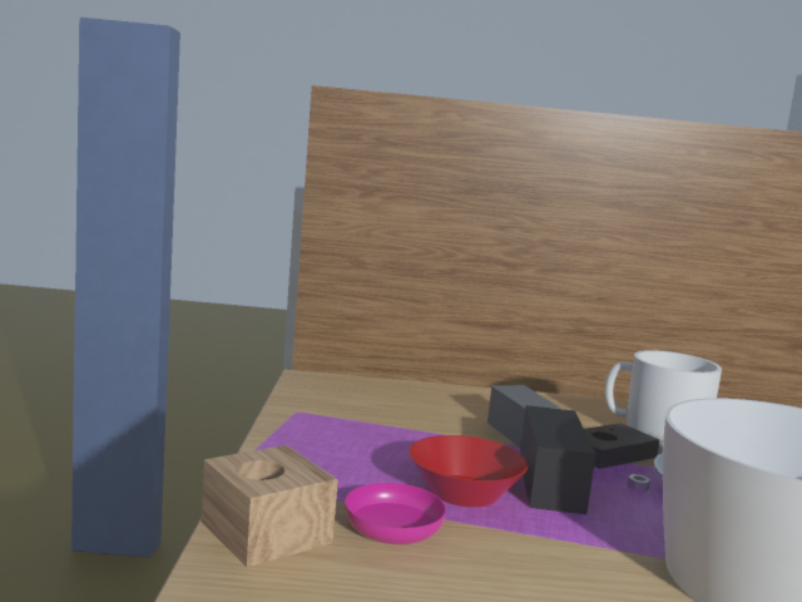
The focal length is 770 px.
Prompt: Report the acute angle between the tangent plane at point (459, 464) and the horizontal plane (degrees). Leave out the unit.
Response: 56

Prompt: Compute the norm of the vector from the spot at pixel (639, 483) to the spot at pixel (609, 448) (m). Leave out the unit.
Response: 0.062

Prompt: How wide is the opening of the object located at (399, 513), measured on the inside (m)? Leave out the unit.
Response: 0.083

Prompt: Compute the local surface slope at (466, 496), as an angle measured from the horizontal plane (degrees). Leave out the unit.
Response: 56

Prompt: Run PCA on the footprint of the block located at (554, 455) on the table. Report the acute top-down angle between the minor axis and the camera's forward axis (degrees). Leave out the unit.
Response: 86

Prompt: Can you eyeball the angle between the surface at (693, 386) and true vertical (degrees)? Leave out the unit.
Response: 0

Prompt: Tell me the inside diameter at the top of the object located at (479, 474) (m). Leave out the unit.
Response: 0.108

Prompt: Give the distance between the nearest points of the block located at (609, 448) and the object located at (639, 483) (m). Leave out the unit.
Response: 0.040

